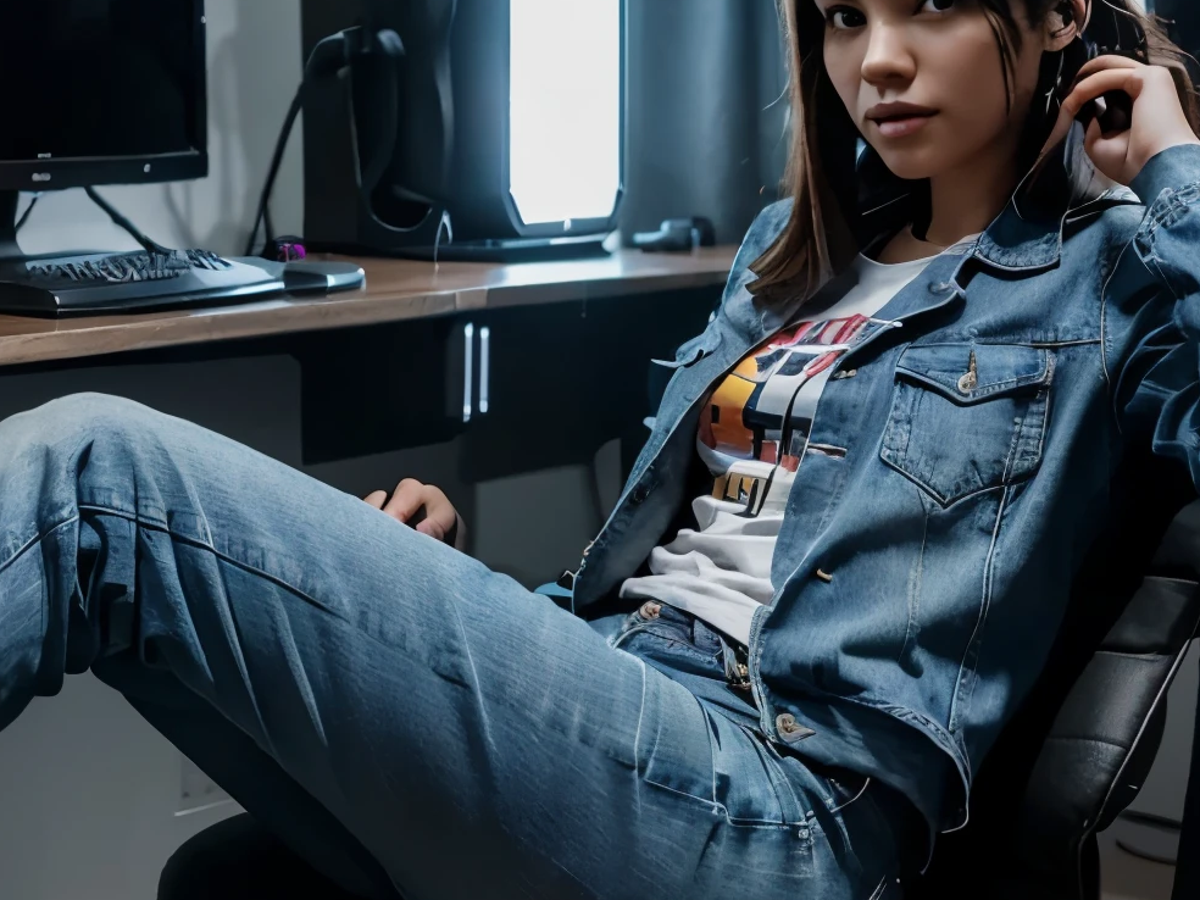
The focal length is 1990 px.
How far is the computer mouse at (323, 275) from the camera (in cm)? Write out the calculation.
Opposite edges: (281, 276), (365, 276)
True size ~ 7.9 cm
Apparent size = 365 - 281 = 84 px
Distance = focal length * true size / apparent size = 1990 * 7.9 / 84 = 187.2 cm
